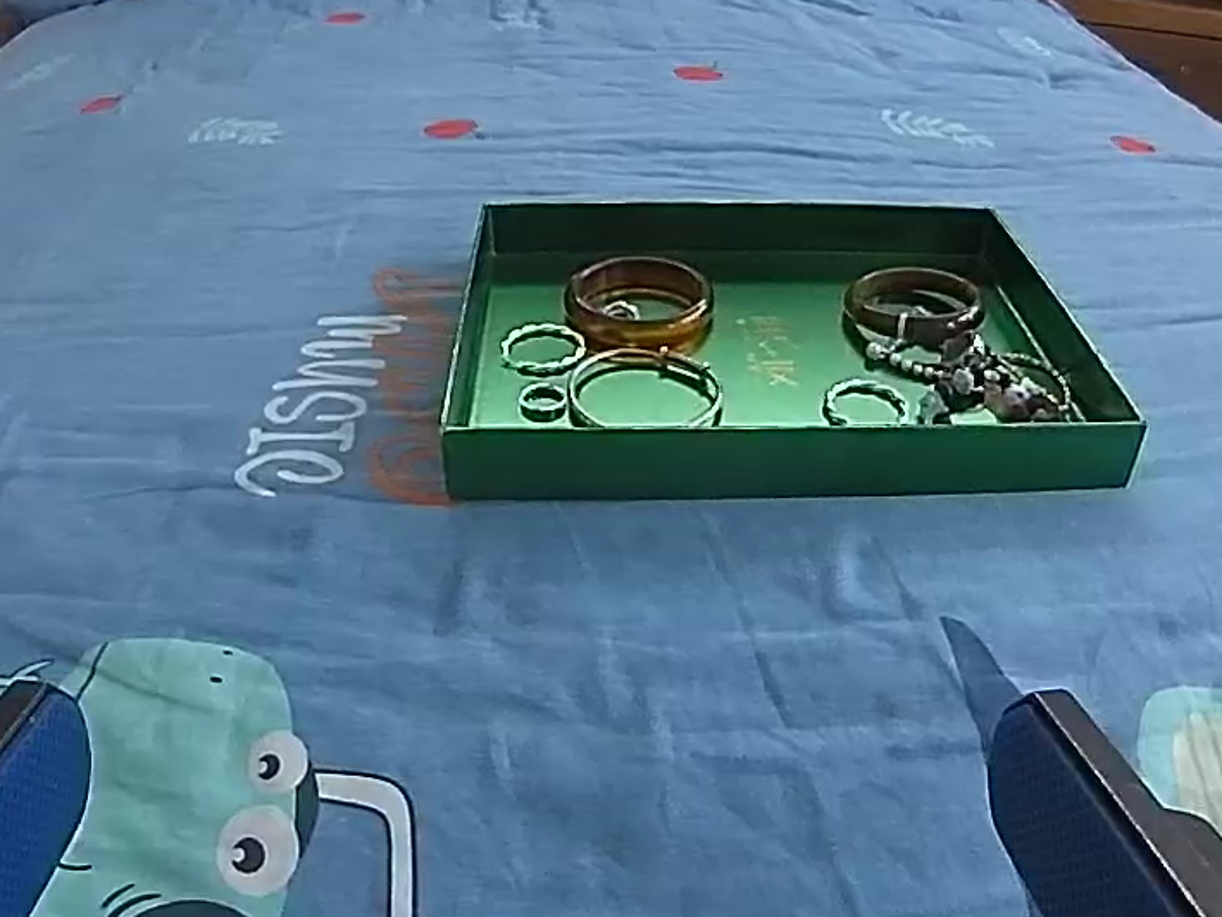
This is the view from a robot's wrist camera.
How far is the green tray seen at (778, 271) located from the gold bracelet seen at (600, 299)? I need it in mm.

106 mm

